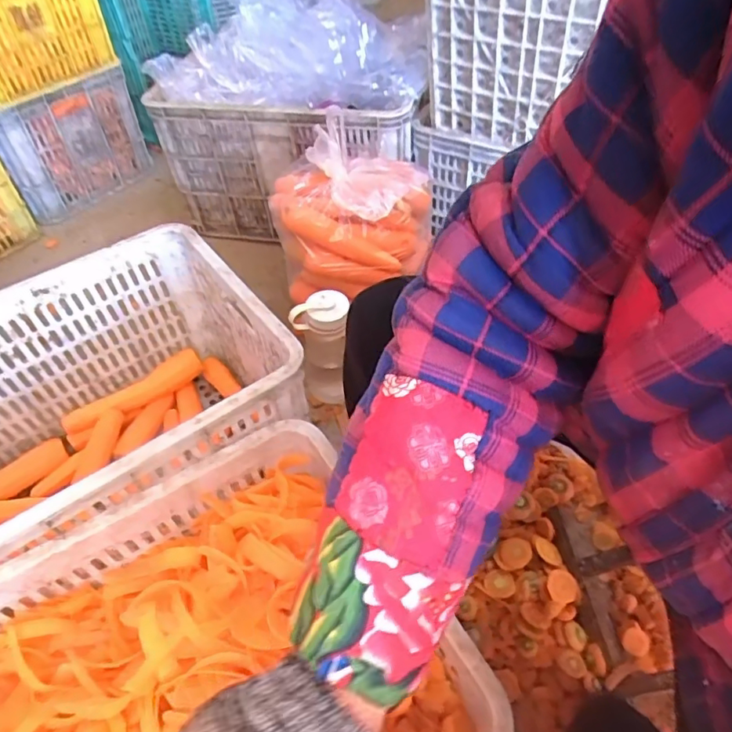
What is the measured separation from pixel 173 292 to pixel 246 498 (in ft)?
1.329

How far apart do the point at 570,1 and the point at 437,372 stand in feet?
2.305

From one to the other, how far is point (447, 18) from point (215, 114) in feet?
1.451

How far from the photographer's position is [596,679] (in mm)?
618

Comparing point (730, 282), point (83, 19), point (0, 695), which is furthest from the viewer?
point (83, 19)

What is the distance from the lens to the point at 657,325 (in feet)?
0.641

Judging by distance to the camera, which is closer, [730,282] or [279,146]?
[730,282]

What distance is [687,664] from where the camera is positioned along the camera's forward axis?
292 mm

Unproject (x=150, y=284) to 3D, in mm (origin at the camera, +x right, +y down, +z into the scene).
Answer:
(-318, -121, 780)

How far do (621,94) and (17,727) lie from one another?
1.958 feet

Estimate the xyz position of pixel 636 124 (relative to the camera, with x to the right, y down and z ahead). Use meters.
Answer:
(0.101, -0.090, 0.196)

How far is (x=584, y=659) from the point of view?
2.074 feet

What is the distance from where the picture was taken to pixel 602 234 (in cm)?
22.3

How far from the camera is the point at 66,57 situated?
3.607 feet

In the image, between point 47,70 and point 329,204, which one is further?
point 47,70

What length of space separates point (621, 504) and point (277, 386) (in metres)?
0.393

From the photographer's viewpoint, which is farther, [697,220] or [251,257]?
[251,257]

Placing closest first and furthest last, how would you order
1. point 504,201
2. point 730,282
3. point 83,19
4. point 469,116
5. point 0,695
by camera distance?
1. point 730,282
2. point 504,201
3. point 0,695
4. point 469,116
5. point 83,19

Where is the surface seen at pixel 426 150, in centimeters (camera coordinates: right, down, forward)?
(11.8, -41.9, 102.8)

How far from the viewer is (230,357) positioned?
2.935 ft

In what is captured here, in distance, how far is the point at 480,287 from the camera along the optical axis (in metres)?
0.263

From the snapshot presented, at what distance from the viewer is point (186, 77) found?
0.987m

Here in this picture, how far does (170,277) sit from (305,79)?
19.94 inches
